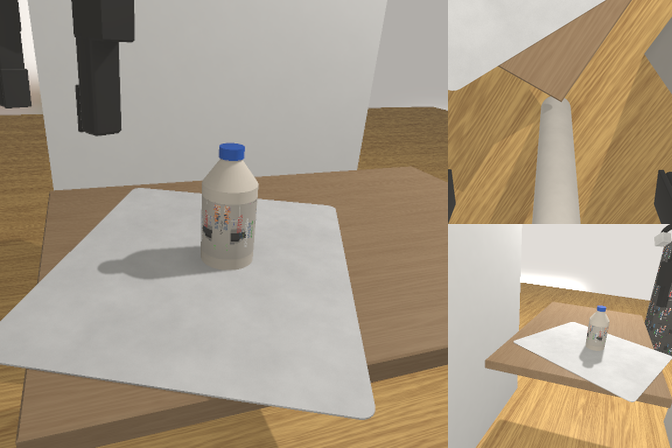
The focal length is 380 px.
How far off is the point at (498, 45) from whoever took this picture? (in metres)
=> About 0.358 m
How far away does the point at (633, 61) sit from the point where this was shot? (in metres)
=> About 1.085 m
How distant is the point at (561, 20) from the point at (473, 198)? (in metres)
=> About 1.059 m
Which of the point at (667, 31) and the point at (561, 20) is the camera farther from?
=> The point at (667, 31)
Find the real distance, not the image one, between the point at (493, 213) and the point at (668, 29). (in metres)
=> About 0.831 m
